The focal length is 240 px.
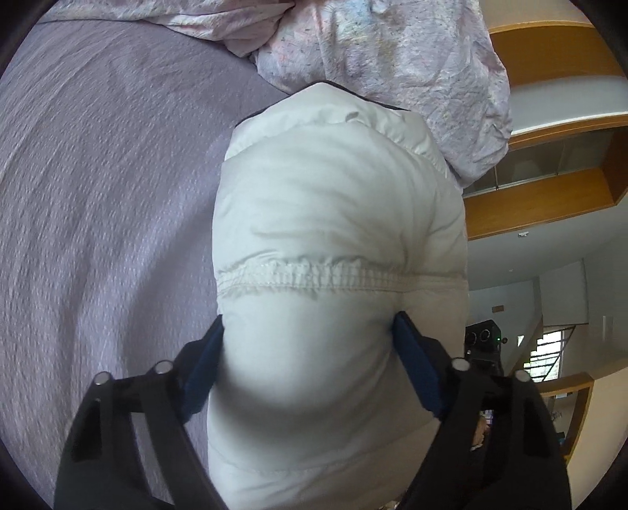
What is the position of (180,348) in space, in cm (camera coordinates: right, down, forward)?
(-8.3, 5.8, 12.7)

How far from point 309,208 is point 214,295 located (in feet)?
0.324

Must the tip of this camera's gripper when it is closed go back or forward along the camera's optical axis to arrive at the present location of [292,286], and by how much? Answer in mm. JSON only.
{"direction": "back", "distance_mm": 40}

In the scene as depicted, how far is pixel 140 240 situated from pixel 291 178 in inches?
3.97

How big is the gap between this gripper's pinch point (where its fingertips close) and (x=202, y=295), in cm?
7.5

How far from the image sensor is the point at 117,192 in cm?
10.9

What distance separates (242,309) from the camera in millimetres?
96

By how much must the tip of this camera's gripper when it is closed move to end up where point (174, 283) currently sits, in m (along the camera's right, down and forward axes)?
(-0.087, -0.019, 0.002)

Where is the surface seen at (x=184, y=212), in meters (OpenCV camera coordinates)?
(-0.087, -0.031, 0.145)

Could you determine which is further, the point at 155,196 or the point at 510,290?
the point at 510,290

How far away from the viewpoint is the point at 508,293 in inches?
134.33

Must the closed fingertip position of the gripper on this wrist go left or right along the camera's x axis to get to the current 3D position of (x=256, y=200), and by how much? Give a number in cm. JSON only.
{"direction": "left", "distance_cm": 2.5}

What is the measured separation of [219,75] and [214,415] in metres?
0.278

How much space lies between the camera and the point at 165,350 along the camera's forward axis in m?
0.119

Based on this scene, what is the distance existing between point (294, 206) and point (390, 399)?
0.100 metres

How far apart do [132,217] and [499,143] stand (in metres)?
0.644

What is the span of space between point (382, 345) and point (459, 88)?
378mm

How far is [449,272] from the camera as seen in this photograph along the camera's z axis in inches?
4.97

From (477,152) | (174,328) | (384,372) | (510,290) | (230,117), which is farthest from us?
(510,290)

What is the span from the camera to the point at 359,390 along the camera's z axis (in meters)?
0.090

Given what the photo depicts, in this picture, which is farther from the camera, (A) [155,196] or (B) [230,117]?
(B) [230,117]

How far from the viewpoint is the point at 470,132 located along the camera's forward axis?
0.330 meters

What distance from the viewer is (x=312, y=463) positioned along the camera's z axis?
0.077 meters

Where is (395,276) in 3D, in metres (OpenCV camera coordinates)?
(0.039, 0.009, 0.108)

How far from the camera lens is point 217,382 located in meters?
0.092

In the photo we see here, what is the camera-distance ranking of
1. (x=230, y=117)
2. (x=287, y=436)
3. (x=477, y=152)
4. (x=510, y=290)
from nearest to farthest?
(x=287, y=436) → (x=230, y=117) → (x=477, y=152) → (x=510, y=290)

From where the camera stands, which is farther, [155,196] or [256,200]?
[155,196]
